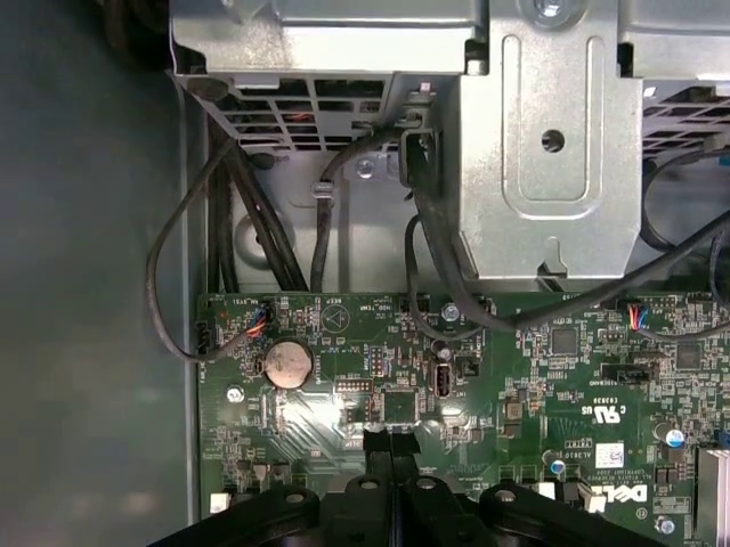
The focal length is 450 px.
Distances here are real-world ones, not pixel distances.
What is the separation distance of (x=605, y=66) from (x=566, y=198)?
0.036 metres

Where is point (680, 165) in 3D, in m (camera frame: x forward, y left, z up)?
(0.218, -0.154, 0.055)

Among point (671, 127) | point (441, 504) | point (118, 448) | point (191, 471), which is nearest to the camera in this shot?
point (441, 504)

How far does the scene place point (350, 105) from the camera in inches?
5.59

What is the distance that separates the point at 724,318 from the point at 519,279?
154mm

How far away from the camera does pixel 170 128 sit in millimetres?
175

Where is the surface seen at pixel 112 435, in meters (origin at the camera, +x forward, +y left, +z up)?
(0.132, 0.075, -0.046)

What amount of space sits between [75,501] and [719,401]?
0.839 ft

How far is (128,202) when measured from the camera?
14.3 centimetres

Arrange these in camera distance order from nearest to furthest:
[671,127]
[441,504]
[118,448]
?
[441,504], [118,448], [671,127]

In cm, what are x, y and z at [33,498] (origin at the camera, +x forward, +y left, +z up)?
(9.9, 7.3, -4.9)

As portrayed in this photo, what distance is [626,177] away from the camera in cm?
11.8

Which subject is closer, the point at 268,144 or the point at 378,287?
the point at 268,144

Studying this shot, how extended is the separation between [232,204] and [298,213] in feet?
0.102

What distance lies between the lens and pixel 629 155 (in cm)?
11.7

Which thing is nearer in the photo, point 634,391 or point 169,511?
point 169,511

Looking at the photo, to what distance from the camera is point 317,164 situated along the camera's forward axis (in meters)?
0.213

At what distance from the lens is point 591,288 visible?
203mm

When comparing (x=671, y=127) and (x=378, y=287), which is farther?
(x=378, y=287)

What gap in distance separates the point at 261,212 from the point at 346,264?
46mm

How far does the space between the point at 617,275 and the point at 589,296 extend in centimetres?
8.3

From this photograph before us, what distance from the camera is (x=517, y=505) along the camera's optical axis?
10.5 centimetres

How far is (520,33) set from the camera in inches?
4.54
